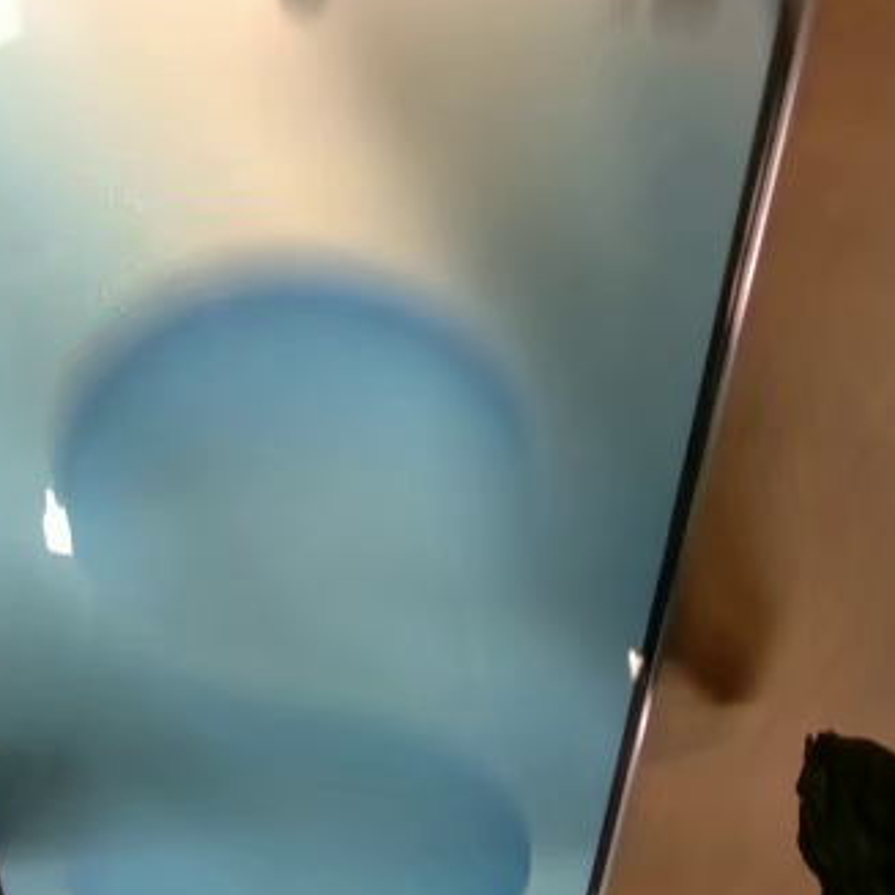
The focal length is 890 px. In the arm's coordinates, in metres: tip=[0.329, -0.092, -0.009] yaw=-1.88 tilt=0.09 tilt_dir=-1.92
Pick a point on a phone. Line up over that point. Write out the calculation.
Phone: at (296, 379)
Spot straight below the gripper: (394, 750)
Gap right in the image ≈ -0.008 m
Gap up in the image ≈ 0.045 m
Image right, in the arm's axes = (cos(yaw), sin(yaw)) = (cos(-1.88), sin(-1.88)) = (-0.304, -0.953)
Image up, in the arm's axes = (-sin(yaw), cos(yaw)) = (0.953, -0.304)
Move = gap right × image right + gap up × image up = -0.008 × (-0.304, -0.953) + 0.045 × (0.953, -0.304) = (0.045, -0.006) m
New position = tip + move = (0.329, -0.092) + (0.045, -0.006) = (0.374, -0.098) m
Distance to move = √(0.045² + (-0.006)²) = 0.045 m
Lined up before the move (within 0.02 m)? 0.045 ≥ 0.02, so no
